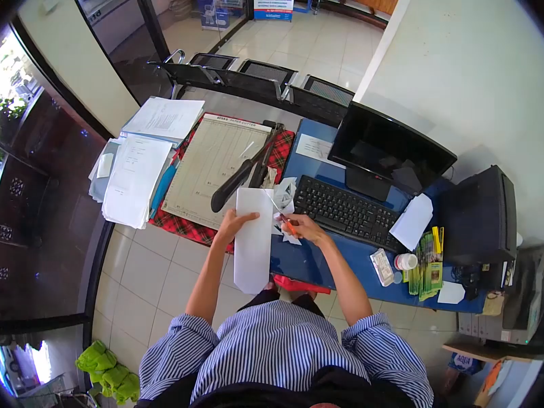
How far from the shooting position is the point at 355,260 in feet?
2.110

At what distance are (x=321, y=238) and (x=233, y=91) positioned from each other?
4.497ft

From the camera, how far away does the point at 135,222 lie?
610 mm

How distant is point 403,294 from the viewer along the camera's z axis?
2.035 feet

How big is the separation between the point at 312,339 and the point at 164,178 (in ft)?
2.230

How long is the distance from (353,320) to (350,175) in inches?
19.89

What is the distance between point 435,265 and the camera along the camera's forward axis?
569 mm

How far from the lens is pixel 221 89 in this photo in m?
1.454

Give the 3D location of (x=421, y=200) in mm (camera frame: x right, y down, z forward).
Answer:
(592, -15, 672)

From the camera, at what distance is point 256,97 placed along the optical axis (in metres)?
1.396

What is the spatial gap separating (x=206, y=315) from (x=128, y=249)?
4.524ft

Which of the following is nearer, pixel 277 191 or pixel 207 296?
pixel 207 296

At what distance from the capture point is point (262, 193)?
1.805 feet

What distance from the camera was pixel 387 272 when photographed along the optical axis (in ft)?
2.016

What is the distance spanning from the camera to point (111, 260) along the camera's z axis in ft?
4.317

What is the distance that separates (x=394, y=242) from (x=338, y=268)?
34.8cm

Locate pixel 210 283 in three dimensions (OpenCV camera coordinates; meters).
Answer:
(-0.138, 0.180, 0.435)

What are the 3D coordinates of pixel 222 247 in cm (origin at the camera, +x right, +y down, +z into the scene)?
(-11.9, 10.3, 48.5)

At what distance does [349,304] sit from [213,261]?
1.069ft
